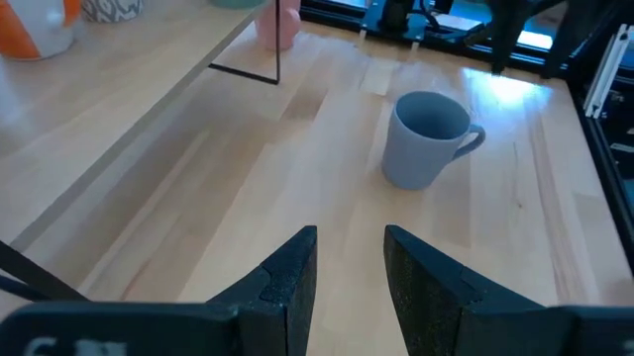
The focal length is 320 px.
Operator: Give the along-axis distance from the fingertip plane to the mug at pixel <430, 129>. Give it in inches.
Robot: ~12.1 in.
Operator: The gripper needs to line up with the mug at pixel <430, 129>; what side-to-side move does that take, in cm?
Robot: 12.8 cm to the right.
